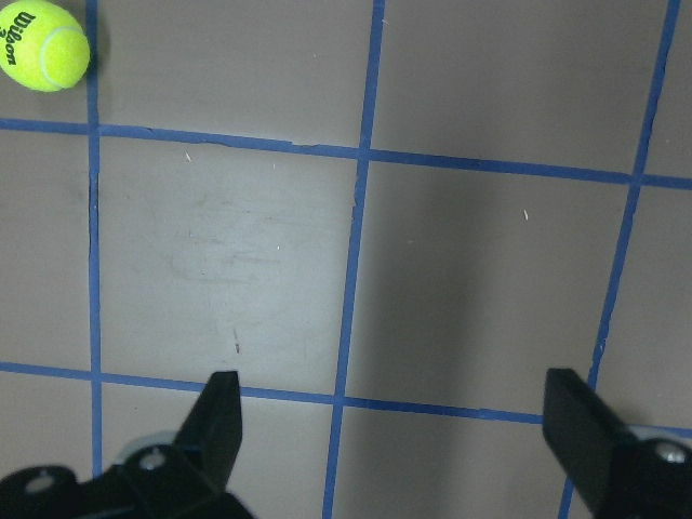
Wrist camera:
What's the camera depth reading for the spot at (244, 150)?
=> 445 mm
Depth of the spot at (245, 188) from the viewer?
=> 453 mm
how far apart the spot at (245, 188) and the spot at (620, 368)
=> 390 mm
